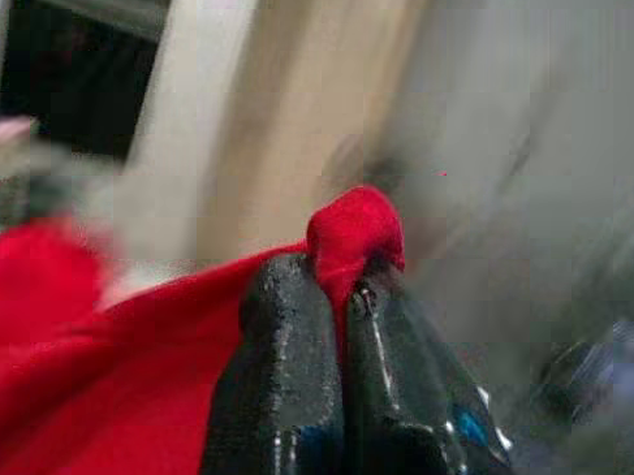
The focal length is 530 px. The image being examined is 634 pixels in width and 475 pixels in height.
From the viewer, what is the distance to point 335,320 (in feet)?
0.24

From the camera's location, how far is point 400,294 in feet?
0.26

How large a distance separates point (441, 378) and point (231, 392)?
0.085 feet

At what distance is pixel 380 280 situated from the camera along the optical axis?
0.08 meters

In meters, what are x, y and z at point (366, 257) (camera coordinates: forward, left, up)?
(0.085, -0.008, -0.003)

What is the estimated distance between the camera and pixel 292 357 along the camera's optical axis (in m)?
0.06

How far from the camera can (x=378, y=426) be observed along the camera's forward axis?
0.06 m

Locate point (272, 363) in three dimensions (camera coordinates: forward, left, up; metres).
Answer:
(0.063, 0.005, -0.015)

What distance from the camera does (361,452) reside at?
2.37 inches

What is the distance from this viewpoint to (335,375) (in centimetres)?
6.4

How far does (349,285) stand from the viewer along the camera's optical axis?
79mm

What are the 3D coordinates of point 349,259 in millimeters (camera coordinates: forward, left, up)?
(84, -5, -4)

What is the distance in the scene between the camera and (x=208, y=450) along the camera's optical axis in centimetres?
6.2
